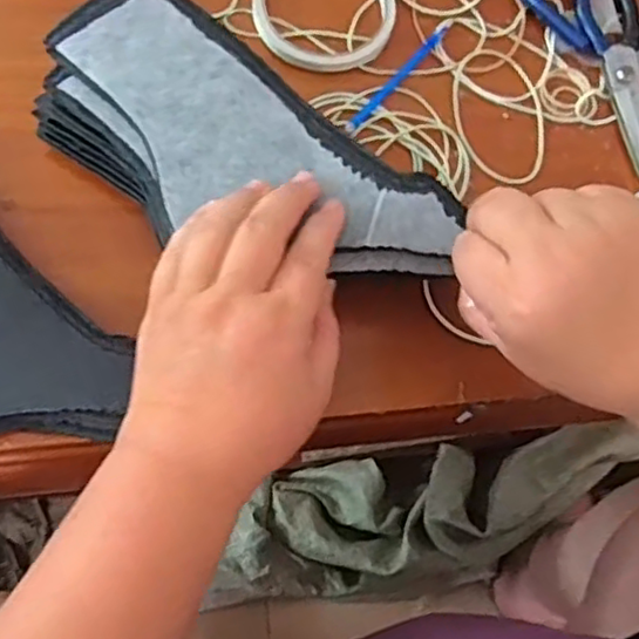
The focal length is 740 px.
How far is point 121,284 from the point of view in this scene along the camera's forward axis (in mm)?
395

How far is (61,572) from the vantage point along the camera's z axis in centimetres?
29.2

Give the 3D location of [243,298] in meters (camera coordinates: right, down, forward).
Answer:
(-0.033, -0.009, 0.312)

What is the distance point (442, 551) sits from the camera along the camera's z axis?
2.254 ft

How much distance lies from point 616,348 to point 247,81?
218 mm

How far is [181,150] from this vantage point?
14.38 inches

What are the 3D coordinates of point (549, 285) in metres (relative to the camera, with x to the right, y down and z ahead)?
(0.090, -0.013, 0.303)

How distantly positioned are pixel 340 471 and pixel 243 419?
0.42 meters

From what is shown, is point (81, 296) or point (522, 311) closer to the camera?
point (522, 311)

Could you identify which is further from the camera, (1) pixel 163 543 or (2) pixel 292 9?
(2) pixel 292 9

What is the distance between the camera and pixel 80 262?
400mm

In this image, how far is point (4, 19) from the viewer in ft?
1.47

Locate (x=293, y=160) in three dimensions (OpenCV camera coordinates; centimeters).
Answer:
(-1.4, -7.9, 37.1)

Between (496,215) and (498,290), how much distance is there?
3.4cm

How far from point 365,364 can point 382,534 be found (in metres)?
0.28

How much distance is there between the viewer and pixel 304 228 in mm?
345

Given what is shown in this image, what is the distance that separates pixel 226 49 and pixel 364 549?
46.7 cm

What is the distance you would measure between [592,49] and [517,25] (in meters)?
0.05

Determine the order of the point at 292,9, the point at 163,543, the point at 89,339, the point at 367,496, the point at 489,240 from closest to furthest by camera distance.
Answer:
the point at 163,543
the point at 489,240
the point at 89,339
the point at 292,9
the point at 367,496

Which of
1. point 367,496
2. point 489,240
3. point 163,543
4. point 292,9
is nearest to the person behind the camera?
point 163,543

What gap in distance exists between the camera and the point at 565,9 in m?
0.50

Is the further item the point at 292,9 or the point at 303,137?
the point at 292,9

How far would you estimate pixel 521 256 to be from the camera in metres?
0.31
